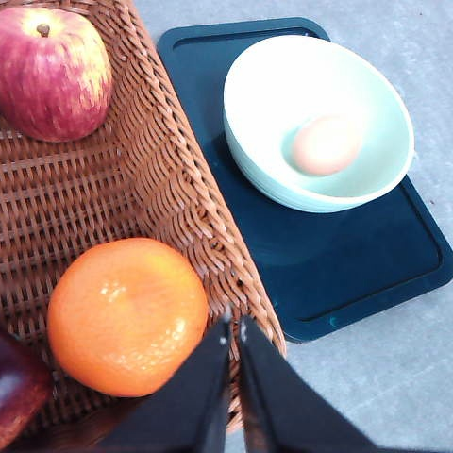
<question>Suppose the picture is mirrored left-to-right. Is the egg @ (x=326, y=145) then to the left or right of the red apple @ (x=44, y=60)?</question>
<answer>left</answer>
<question>If someone looked at this image through the back of the sheet, on which side of the egg @ (x=326, y=145) would they see the red apple, right or left?</question>
<answer>right</answer>
<question>If you cropped rows off the top of the photo one at a time, which of the egg @ (x=326, y=145) or the red apple would disappear first?</question>
<answer>the red apple</answer>
